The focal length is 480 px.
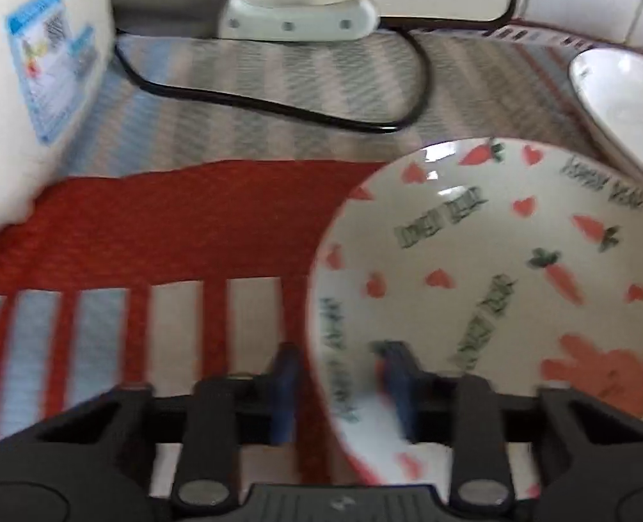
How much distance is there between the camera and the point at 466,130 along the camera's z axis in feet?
0.91

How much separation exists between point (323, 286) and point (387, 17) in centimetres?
27.4

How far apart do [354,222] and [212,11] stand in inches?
9.04

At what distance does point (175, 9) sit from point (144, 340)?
0.26m

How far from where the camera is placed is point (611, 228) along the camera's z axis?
205mm

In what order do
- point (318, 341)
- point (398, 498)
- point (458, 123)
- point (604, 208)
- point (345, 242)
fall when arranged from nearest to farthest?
point (398, 498) < point (318, 341) < point (345, 242) < point (604, 208) < point (458, 123)

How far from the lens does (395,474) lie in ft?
0.43

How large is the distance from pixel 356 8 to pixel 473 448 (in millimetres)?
300

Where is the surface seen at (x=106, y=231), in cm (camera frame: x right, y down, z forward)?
(-10.5, -1.3, 21.6)

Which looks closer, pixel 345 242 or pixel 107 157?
pixel 345 242

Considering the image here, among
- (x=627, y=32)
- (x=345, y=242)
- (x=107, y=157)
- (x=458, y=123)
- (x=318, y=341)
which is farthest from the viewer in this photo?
(x=627, y=32)

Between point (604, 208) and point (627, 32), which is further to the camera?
point (627, 32)

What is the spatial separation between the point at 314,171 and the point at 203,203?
6.0 cm

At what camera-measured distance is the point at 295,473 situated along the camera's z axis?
157 millimetres

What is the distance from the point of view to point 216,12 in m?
0.31

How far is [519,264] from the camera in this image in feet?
0.68

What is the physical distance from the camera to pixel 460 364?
0.577 ft

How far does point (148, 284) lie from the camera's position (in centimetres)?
20.0

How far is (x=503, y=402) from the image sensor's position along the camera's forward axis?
95mm

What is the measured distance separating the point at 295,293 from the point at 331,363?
56mm

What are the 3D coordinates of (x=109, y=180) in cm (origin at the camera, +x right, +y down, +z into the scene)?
(-11.3, -4.2, 23.5)

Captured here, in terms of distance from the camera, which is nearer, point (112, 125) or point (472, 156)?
point (472, 156)

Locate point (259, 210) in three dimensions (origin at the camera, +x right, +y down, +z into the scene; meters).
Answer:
(-0.030, -0.024, 0.228)
